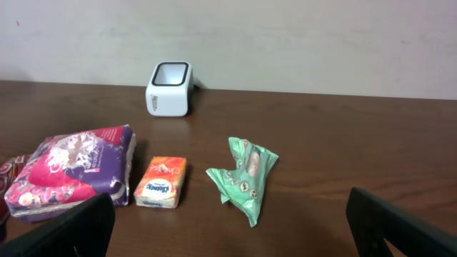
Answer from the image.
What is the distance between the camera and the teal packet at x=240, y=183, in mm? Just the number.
277
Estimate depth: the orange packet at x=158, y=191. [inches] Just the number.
11.1
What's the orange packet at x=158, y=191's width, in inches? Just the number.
2.0
